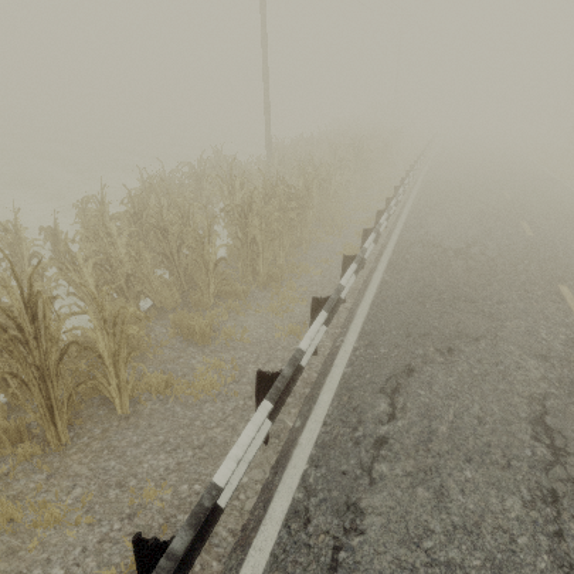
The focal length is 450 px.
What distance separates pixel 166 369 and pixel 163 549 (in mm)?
3599

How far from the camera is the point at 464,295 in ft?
27.2

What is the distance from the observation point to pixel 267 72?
65.3ft

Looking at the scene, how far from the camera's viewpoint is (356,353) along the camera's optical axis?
6.30 meters

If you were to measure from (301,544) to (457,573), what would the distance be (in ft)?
3.94

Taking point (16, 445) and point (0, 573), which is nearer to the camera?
point (0, 573)

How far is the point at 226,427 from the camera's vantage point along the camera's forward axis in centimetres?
500

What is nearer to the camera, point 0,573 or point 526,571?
point 526,571

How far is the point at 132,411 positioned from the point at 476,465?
3787 millimetres

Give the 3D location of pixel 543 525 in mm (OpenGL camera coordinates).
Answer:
(2165, -2009, -3519)

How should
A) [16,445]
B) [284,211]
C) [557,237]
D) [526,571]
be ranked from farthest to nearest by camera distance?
1. [557,237]
2. [284,211]
3. [16,445]
4. [526,571]

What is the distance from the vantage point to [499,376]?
18.6 ft

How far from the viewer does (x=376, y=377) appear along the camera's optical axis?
224 inches

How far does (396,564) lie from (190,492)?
6.42ft

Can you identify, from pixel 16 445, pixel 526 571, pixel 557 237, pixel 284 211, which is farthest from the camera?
pixel 557 237

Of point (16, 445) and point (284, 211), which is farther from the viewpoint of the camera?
point (284, 211)

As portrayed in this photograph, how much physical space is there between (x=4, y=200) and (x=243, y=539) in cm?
1694

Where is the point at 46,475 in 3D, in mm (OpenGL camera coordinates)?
(-2278, -1805, -4287)

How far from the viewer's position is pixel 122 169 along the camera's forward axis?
78.4ft

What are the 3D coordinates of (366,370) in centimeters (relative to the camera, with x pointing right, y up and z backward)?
(106, -112, -586)

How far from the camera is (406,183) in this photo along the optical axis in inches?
602

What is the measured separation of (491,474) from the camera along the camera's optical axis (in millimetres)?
4076
